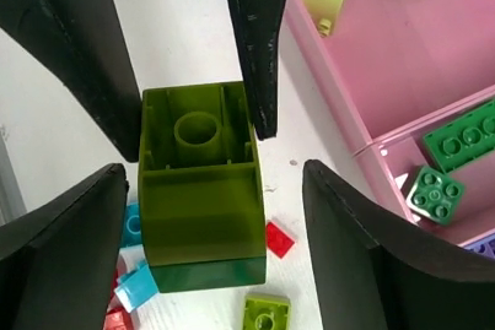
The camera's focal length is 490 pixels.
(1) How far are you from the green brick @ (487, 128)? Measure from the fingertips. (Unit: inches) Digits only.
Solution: 10.6
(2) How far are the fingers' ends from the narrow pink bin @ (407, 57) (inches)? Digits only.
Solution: 10.5
